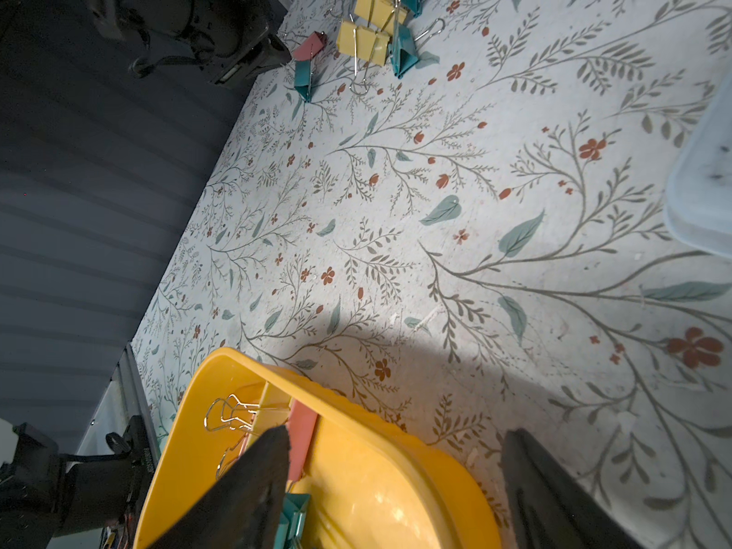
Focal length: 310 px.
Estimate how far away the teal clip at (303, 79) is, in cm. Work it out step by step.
Real size ≈ 5.3 cm
Opposite edges: (303, 61), (303, 99)
Apparent size = 99 - 61 = 38 px
Depth = focal length × real size / apparent size = 310 × 5.3 / 38 = 43.2 cm
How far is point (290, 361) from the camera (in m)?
0.28
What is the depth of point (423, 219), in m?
0.24
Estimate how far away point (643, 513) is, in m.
0.12
